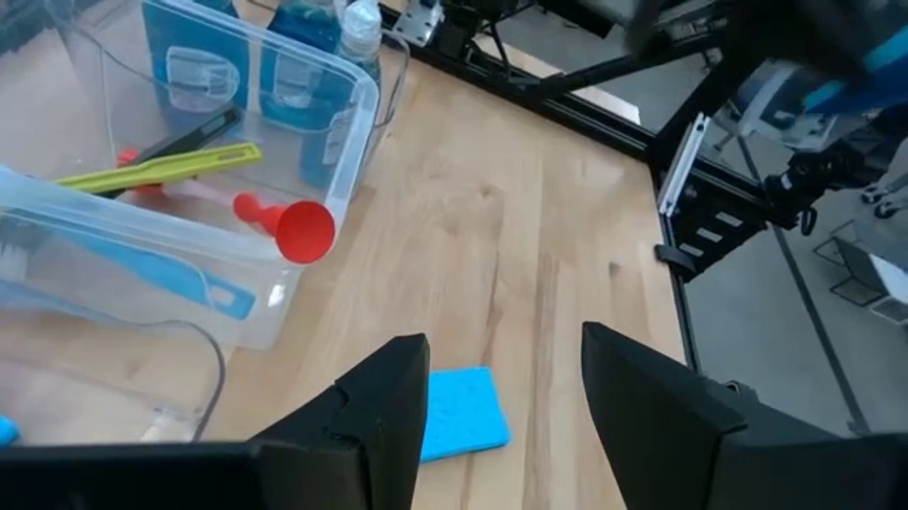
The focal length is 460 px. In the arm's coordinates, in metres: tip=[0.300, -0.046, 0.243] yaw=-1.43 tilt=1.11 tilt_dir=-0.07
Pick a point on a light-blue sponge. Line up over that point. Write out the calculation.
Light-blue sponge: pixel (464, 420)
Spot straight below the gripper: below the image
Gap right in the image ~ 0.090 m
Gap up in the image ~ 0.078 m
Image right, in the arm's axes = (cos(yaw), sin(yaw)) = (cos(-1.43), sin(-1.43)) = (0.140, -0.990)
Image up, in the arm's axes = (-sin(yaw), cos(yaw)) = (0.990, 0.140)
Move = gap right * image right + gap up * image up = 0.090 * (0.140, -0.990) + 0.078 * (0.990, 0.140) = (0.090, -0.078) m
New position = tip + move = (0.300, -0.046) + (0.090, -0.078) = (0.390, -0.124) m
Length of the move = sqrt(0.090**2 + (-0.078)**2) = 0.119 m
Lined up to begin with (within 0.02 m)? 0.119 >= 0.02, so no
